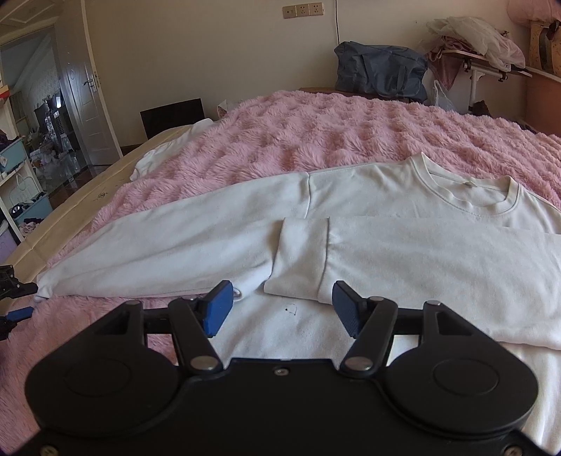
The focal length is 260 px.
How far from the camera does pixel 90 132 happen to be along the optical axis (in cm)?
216.9

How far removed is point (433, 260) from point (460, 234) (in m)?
0.058

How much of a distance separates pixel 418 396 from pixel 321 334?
167 millimetres

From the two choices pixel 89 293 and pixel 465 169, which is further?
pixel 465 169

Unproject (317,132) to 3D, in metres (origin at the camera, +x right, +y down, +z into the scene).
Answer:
(0.072, -0.187, 0.497)

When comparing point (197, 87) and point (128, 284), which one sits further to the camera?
point (197, 87)

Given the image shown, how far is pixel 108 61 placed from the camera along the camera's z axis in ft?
5.617

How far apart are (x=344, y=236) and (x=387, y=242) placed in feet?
0.156

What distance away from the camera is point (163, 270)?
26.5cm

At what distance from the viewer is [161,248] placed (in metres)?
0.293

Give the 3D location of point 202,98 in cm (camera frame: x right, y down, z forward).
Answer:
(-60.9, -98.5, 177.8)

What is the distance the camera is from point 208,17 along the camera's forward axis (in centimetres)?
136.8

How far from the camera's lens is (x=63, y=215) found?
55.4 cm

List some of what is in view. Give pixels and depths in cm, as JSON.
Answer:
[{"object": "pink fluffy blanket", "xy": [316, 137], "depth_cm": 48.0}, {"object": "open door", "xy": [87, 91], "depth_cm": 179.6}]

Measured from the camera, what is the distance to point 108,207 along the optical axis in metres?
0.411

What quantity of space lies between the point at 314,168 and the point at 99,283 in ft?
1.151

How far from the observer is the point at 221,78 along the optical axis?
1.649 m
